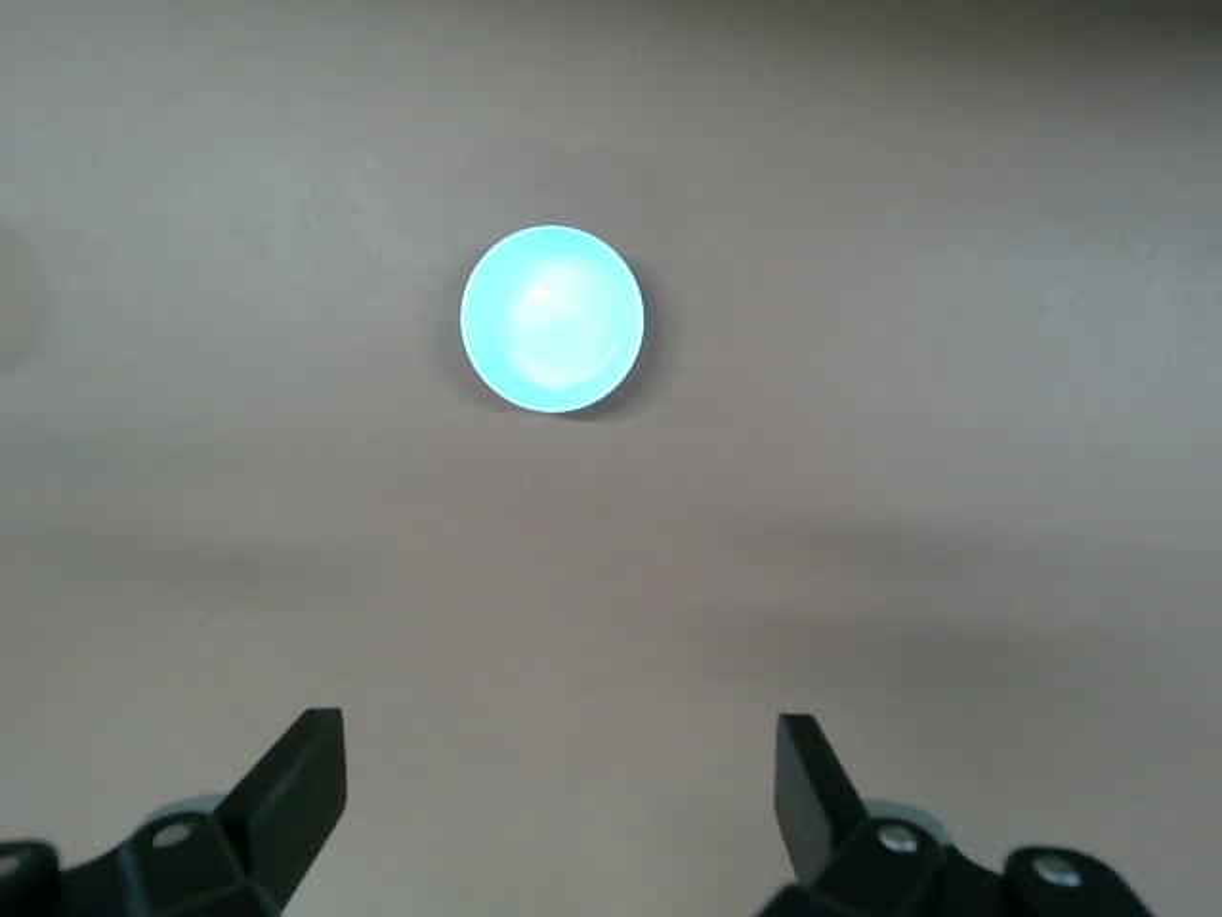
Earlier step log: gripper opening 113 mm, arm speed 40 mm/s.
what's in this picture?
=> A round, light turquoise bowl-like object sits on a plain grey-brown surface, with two black gripper fingers at the bottom of the view.
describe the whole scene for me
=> The camera looks down at a plain grey-brown surface with a single round, pale turquoise dish on it, above and between the gripper fingers in the frame. The two black fingers are open at the bottom left and bottom right, with nothing between them. Soft shadows fall across the surface, and the top right corner is darker.
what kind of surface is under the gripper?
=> It's a plain, smooth-looking grey-brown surface.
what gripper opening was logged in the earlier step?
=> The logged gripper opening was 113 mm.
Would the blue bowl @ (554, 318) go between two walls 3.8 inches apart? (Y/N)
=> N
